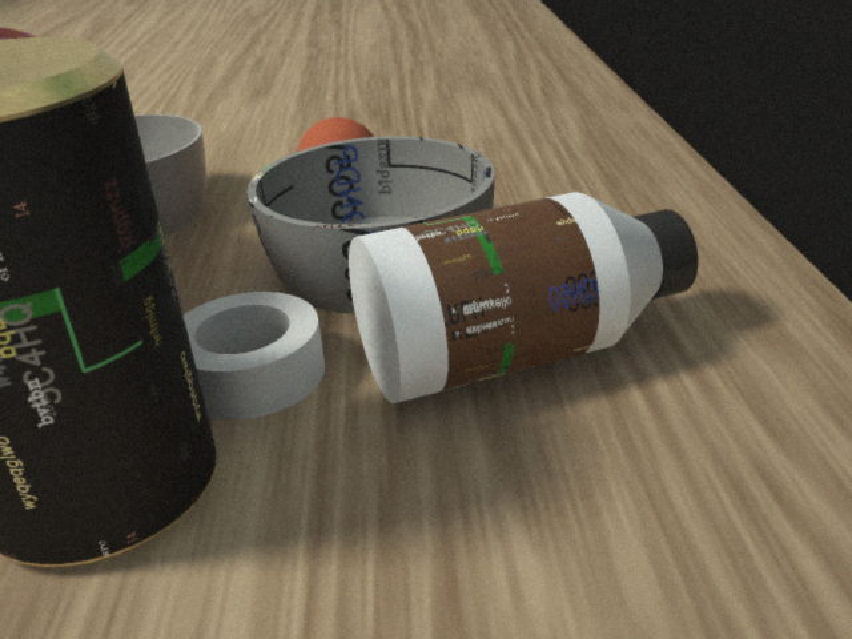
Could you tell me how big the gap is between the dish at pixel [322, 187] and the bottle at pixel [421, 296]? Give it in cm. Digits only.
1.2

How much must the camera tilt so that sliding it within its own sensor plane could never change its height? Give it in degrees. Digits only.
59

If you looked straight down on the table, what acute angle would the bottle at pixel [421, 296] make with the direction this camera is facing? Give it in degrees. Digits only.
72

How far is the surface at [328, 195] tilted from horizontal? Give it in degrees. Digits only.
78

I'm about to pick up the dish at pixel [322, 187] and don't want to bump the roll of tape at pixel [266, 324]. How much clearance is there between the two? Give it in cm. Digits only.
1.6

